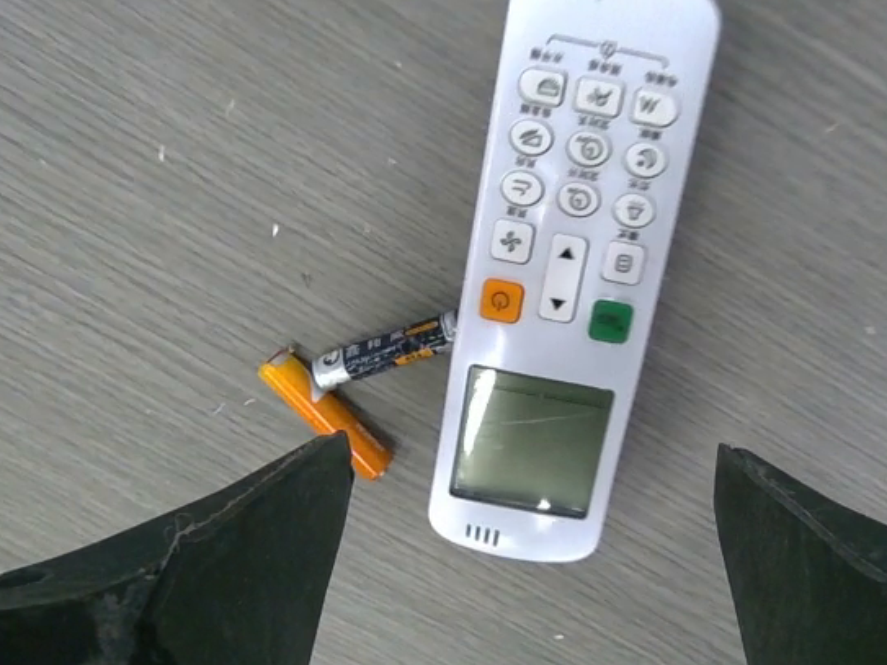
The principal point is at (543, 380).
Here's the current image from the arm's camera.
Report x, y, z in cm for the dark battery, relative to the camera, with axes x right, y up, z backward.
(-3.2, 1.0, -18.4)
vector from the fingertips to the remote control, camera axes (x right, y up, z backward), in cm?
(1.7, 8.9, -0.3)
